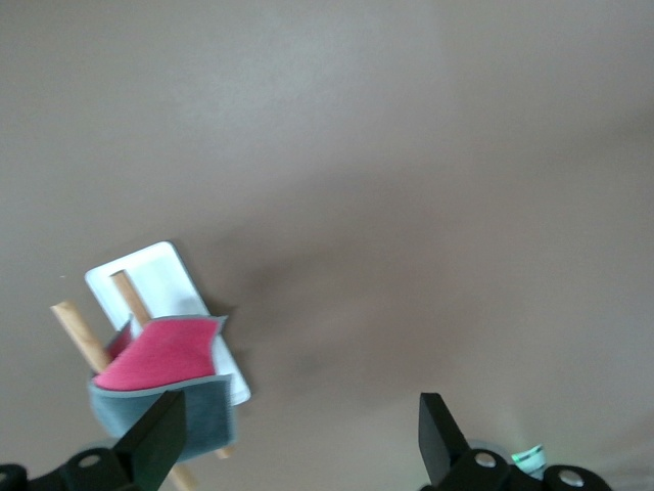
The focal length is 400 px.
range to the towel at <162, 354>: 0.369 meters
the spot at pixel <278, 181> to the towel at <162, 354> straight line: 0.229 meters
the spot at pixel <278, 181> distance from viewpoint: 0.475 meters
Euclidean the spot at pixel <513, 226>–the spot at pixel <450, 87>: 0.204 meters
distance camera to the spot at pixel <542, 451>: 0.663 meters
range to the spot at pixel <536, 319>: 0.586 meters
